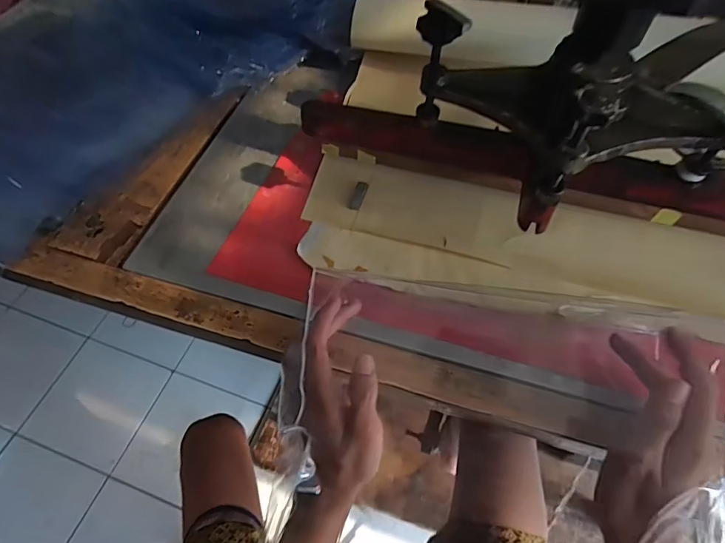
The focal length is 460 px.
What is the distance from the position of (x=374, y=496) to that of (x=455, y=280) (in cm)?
87.0

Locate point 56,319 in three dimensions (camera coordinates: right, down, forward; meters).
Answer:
(-0.930, 0.145, 1.367)

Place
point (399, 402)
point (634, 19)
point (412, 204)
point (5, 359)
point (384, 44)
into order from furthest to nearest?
point (5, 359), point (399, 402), point (384, 44), point (412, 204), point (634, 19)

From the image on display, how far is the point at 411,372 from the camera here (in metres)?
0.39

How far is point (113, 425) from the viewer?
1.21 metres

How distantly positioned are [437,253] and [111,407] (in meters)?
1.16

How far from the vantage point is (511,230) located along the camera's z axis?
0.46m

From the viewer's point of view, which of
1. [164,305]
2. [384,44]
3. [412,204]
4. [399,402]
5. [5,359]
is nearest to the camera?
[164,305]

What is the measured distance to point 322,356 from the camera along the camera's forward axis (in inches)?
13.56

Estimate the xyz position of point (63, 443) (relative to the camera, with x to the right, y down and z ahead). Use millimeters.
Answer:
(-789, 454, 1187)

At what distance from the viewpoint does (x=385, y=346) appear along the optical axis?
40.2 centimetres

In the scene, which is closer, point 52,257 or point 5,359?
point 52,257

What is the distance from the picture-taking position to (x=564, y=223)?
1.544 feet

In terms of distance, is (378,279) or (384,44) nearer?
(378,279)

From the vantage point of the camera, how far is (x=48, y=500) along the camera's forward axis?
110.3 cm

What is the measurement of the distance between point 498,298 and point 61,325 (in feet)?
4.54

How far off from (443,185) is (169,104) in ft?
1.14

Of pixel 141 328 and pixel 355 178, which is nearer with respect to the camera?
pixel 355 178

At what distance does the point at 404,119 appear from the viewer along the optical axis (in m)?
0.44

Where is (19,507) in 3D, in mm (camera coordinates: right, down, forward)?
(-837, 576, 1096)

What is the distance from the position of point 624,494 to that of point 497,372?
11.8 cm

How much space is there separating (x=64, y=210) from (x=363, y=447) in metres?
0.39

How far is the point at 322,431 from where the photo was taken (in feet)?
1.12
